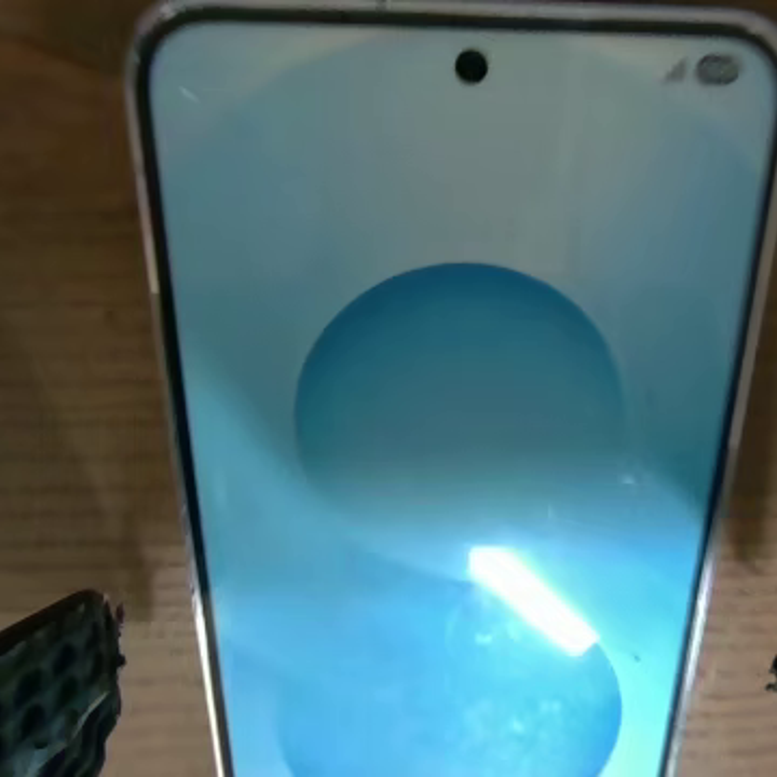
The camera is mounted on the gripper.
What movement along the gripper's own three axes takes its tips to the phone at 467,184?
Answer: 0.3 cm right, 5.9 cm up and 0.7 cm forward to get there.
